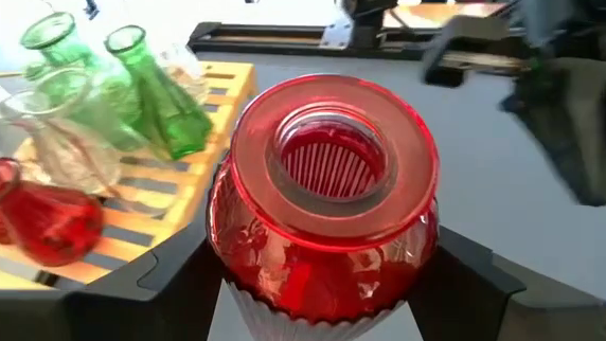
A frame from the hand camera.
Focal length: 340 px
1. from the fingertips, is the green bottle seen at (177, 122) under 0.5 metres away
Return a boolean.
True
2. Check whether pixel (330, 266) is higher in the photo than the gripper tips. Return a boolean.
False
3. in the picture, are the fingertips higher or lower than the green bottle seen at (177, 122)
Lower
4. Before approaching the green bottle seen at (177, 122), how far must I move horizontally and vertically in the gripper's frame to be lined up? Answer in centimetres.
Left: 11 centimetres; down: 2 centimetres
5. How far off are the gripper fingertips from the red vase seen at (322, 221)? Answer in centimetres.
~4 centimetres
